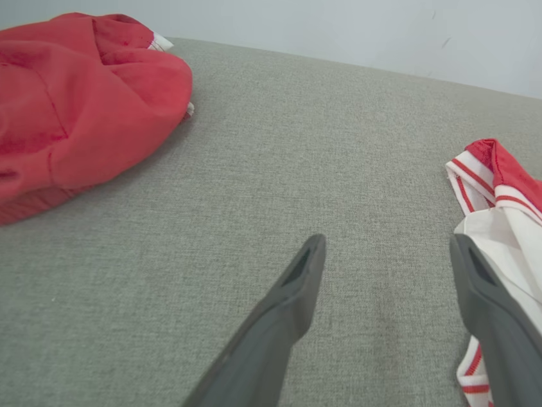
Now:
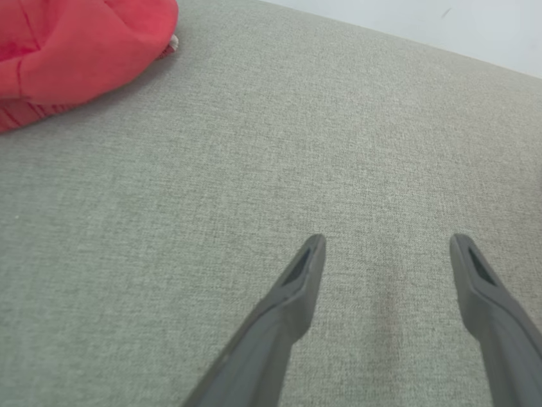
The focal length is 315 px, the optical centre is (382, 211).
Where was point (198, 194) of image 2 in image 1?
[221, 263]
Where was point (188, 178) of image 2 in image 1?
[210, 247]
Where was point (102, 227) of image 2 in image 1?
[133, 305]
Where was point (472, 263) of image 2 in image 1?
on the gripper
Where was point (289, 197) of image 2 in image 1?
hidden
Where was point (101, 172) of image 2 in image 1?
[129, 248]
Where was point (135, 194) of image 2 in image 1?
[162, 268]
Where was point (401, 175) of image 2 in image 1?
[413, 224]
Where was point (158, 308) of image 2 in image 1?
[189, 384]
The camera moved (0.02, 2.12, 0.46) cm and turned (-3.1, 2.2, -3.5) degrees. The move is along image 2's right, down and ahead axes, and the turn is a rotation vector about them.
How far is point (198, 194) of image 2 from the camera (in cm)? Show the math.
Same point in image 1: (221, 263)
Lens distortion: small
With the camera's turn undone = (221, 263) rotated by (3.1, -2.2, 3.5) degrees = (204, 236)
Shift in y = 236 - 194 = 42 px
Pixels from centre = 236 - 211 = 25 px
Depth = (focal length * move down - pixels from centre * move ahead) / shift = (315 * 2.12 - 25 * 0.46) / 42 = (667.8 - 11.5) / 42 = 656.3 / 42 = 15.6 cm
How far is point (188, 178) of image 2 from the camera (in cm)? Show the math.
Same point in image 1: (210, 247)
Lens distortion: small
With the camera's turn undone = (210, 247) rotated by (3.1, -2.2, 3.5) degrees = (193, 219)
Shift in y = 219 - 178 = 41 px
Pixels from centre = 219 - 211 = 8 px
Depth = (focal length * move down - pixels from centre * move ahead) / shift = (315 * 2.12 - 8 * 0.46) / 41 = (667.8 - 3.68) / 41 = 664.12 / 41 = 16.2 cm
